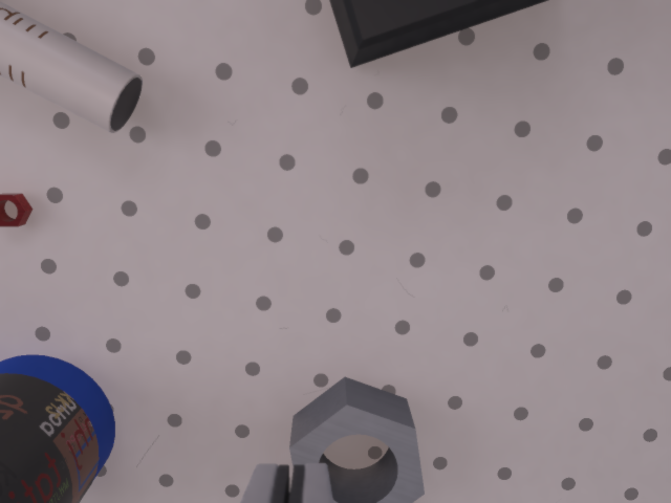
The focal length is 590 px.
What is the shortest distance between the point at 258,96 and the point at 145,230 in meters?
0.054

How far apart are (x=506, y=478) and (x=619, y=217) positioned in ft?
0.314

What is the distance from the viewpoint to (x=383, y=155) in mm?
179

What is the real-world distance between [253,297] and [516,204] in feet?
0.288

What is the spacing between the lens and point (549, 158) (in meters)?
0.180

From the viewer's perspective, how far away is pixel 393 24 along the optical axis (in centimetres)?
12.8

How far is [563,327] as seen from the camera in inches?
7.55

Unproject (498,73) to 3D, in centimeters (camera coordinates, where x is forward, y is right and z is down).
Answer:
(17.5, 4.9, -5.3)

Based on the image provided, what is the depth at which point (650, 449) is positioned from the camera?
201 millimetres

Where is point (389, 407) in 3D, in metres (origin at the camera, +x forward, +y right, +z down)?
(0.184, 0.017, 0.049)

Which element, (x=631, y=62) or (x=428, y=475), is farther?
(x=428, y=475)

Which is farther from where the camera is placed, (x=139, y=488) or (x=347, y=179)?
(x=139, y=488)

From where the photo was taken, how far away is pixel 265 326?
190 millimetres

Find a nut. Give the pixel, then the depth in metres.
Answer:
[361,417], 0.175 metres

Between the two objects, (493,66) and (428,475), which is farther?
(428,475)

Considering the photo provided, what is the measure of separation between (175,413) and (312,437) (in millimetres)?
51

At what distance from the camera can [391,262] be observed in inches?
7.34

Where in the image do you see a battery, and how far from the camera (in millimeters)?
(66,71), 156 millimeters

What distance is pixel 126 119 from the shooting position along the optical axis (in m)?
0.172
